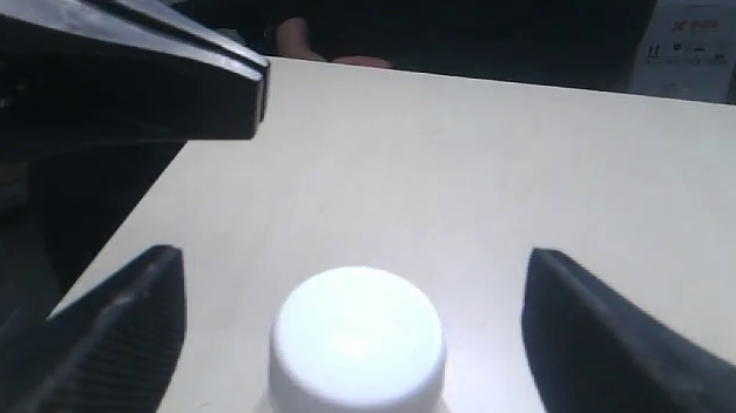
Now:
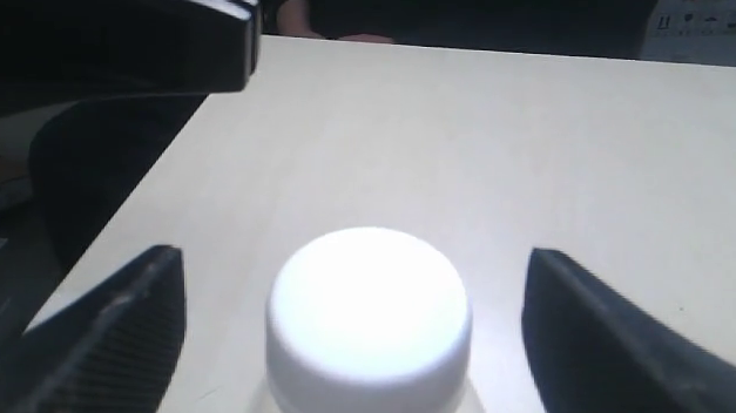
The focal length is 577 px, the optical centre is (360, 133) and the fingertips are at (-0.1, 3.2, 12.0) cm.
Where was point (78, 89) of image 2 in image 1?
[99, 133]
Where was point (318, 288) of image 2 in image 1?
[317, 322]
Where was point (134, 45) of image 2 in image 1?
[158, 100]
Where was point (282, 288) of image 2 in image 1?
[285, 321]
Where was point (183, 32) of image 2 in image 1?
[201, 90]
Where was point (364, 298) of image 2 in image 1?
[356, 331]
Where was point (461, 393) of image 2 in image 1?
out of view
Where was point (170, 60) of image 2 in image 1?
[189, 113]
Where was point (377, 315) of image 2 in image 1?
[366, 346]
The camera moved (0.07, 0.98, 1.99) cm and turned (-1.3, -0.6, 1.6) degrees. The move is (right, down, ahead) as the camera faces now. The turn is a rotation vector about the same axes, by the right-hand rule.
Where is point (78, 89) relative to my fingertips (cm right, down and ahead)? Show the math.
Same point in image 1: (99, 133)
Lens distortion: small
Without the rotation = (99, 133) rotated by (1.3, 0.6, -1.6) degrees = (106, 127)
Shift in y = 127 − 89 = 38 px
Pixels from centre = 127 − 133 = -6 px
Depth = (focal length × move down − pixels from centre × move ahead) / shift = (577 × 0.98 − (-6) × 1.99) / 38 = (565.46 − (-11.94)) / 38 = 577.4 / 38 = 15.2 cm
Right of the camera = (x − centre x) × depth / focal length = (78 − 360) × 15.2 / 577 = -7.4 cm
Down from the camera = (y − centre y) × depth / focal length = (89 − 133) × 15.2 / 577 = -1.2 cm
From the fingertips = (right, down, depth) − fingertips = (-7.4, -1.2, 15.2) − (-0.1, 3.2, 12.0) = (-7.3, -4.4, 3.2) cm
Between the fingers? no
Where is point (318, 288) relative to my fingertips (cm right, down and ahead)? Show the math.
Same point in image 1: (317, 322)
Lens distortion: small
Without the rotation = (317, 322) rotated by (1.3, 0.6, -1.6) degrees = (328, 309)
Shift in y = 309 − 288 = 21 px
Pixels from centre = 309 − 133 = 176 px
Depth = (focal length × move down − pixels from centre × move ahead) / shift = (577 × 0.98 − 176 × 1.99) / 21 = (565.46 − 350.24) / 21 = 215.22 / 21 = 10.2 cm
Right of the camera = (x − centre x) × depth / focal length = (318 − 360) × 10.2 / 577 = -0.7 cm
Down from the camera = (y − centre y) × depth / focal length = (288 − 133) × 10.2 / 577 = 2.7 cm
From the fingertips = (right, down, depth) − fingertips = (-0.7, 2.7, 10.2) − (-0.1, 3.2, 12.0) = (-0.6, -0.5, -1.8) cm
Between the fingers? maybe
